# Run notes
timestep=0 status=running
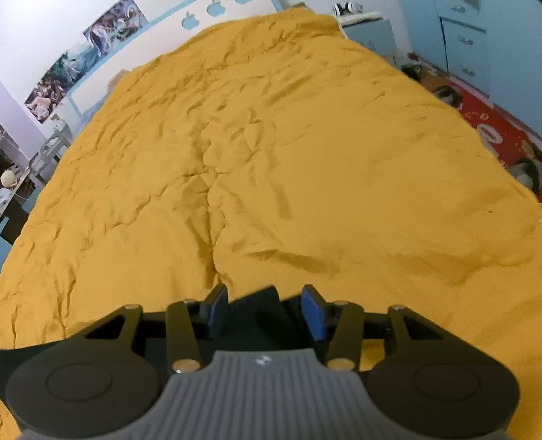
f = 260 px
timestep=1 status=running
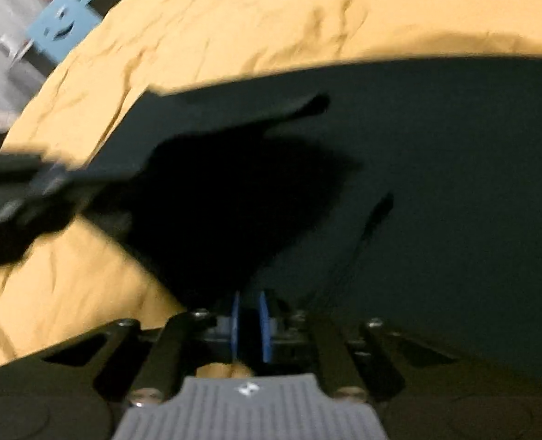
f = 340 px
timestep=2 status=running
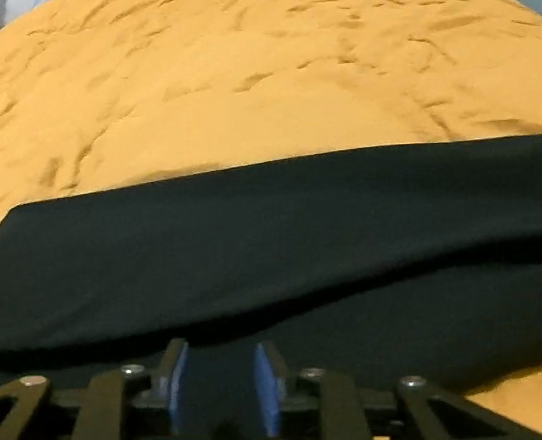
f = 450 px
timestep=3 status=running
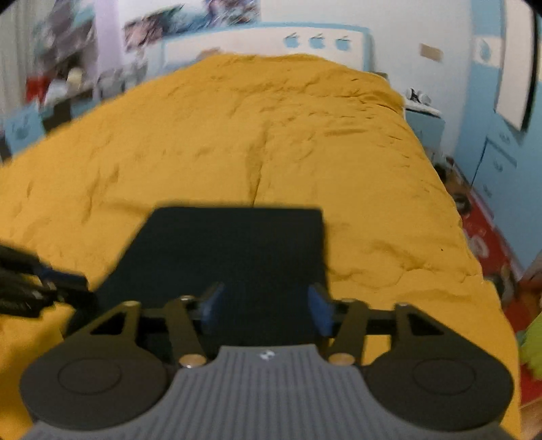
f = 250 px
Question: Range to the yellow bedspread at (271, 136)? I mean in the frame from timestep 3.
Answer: The z-distance from the camera to the yellow bedspread at (271, 136) is 58.6 centimeters.

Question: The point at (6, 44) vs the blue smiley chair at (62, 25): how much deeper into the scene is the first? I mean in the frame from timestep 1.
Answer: The additional distance from the camera to the point at (6, 44), beyond the blue smiley chair at (62, 25), is 23.9 centimeters.

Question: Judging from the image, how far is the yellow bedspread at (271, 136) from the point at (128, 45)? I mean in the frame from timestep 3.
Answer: The yellow bedspread at (271, 136) and the point at (128, 45) sit about 216.3 centimeters from each other.

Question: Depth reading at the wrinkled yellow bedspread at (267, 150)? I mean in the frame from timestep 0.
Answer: The wrinkled yellow bedspread at (267, 150) has a depth from the camera of 37.8 centimeters.

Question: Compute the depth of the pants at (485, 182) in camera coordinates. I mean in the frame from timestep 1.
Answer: The pants at (485, 182) appears at a camera distance of 13.9 centimeters.

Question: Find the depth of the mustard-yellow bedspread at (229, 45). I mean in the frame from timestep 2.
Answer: The mustard-yellow bedspread at (229, 45) sits 67.9 centimeters from the camera.

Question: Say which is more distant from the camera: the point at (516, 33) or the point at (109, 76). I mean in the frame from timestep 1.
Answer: Of the point at (516, 33) and the point at (109, 76), the more remote from the camera is the point at (109, 76).

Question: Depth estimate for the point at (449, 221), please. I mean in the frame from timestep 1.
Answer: The z-distance from the camera to the point at (449, 221) is 14.1 centimeters.

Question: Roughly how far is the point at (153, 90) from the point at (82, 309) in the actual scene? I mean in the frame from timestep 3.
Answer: Straight-line distance, the point at (153, 90) to the point at (82, 309): 128.9 centimeters.

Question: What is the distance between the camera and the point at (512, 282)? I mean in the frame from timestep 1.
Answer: The point at (512, 282) is at a depth of 11.5 centimeters.

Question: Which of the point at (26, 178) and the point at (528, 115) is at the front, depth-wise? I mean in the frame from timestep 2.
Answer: From the camera's viewpoint, the closer of the point at (26, 178) and the point at (528, 115) is the point at (528, 115).

